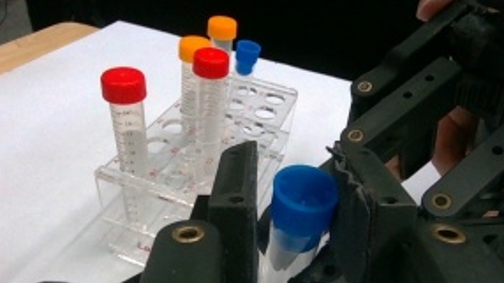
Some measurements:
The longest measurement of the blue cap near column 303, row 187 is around 22 mm.
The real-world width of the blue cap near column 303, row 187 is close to 15 mm.
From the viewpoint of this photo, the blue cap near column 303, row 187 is 95 mm away.
